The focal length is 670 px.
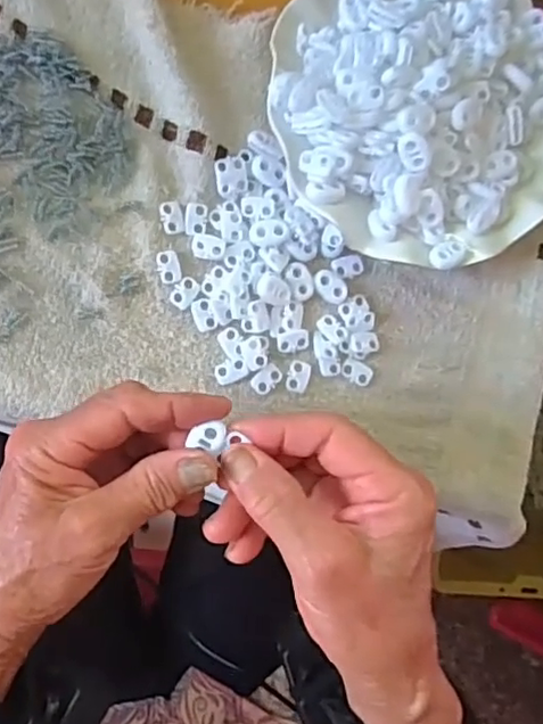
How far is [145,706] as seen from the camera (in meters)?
0.36

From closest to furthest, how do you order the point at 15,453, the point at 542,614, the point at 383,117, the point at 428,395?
1. the point at 15,453
2. the point at 383,117
3. the point at 428,395
4. the point at 542,614

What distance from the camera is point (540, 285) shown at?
1.473ft

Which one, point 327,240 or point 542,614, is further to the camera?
point 542,614

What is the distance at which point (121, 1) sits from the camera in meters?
0.37

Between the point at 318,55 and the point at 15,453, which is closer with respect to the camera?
the point at 15,453

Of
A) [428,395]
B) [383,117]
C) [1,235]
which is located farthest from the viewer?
[428,395]

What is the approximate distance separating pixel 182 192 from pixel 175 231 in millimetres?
23

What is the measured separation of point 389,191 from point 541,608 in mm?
764

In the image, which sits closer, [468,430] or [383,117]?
[383,117]

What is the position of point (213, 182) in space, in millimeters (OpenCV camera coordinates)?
(-35, -102, 379)

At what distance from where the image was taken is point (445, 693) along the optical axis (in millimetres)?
304

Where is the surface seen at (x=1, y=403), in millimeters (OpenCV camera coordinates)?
(-147, 22, 343)

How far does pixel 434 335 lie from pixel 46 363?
23.2cm

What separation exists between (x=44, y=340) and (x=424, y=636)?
0.23 metres

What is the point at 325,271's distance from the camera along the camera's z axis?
1.311 feet

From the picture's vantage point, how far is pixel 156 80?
374mm

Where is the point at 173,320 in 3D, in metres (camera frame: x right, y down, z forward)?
(-0.057, -0.024, 0.374)

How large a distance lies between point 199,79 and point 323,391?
0.19 metres

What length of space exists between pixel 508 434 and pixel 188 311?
213 mm

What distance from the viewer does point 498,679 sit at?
3.267 ft

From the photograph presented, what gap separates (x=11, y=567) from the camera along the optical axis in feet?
0.84

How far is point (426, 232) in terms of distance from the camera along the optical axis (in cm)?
40.2
